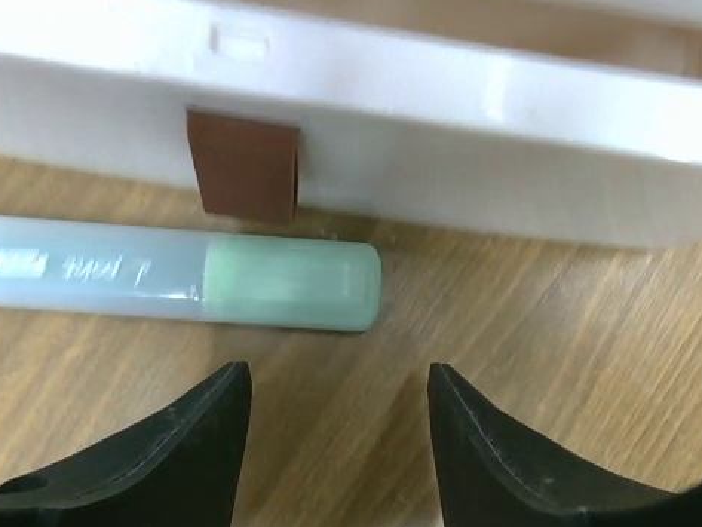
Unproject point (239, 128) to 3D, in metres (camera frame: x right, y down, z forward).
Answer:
(-0.020, -0.024, 0.106)

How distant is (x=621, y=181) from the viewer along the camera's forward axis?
0.116 meters

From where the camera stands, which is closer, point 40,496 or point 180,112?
point 40,496

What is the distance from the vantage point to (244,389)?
0.139 meters

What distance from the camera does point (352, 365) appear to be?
0.536ft

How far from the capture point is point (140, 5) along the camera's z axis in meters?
0.093

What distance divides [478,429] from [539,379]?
79 millimetres

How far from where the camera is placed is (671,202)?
12.5 centimetres

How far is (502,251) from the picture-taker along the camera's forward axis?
17.1 centimetres

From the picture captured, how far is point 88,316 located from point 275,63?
0.329ft

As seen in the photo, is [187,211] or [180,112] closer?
[180,112]

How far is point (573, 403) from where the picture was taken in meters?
0.167

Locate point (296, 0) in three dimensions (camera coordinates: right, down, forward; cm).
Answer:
(-1.6, -7.5, 17.2)

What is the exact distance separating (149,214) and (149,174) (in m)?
0.012

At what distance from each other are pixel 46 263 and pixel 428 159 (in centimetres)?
9.9

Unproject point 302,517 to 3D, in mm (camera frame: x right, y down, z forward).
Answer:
(-14, 71, 157)

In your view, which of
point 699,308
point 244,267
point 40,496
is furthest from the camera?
point 699,308

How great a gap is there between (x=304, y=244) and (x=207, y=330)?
38 mm

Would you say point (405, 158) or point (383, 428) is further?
point (383, 428)

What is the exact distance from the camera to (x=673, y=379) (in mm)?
171

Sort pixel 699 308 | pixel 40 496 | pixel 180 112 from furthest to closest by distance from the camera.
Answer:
pixel 699 308
pixel 180 112
pixel 40 496

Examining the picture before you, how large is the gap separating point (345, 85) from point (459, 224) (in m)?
0.083

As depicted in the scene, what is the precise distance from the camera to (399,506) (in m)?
0.160
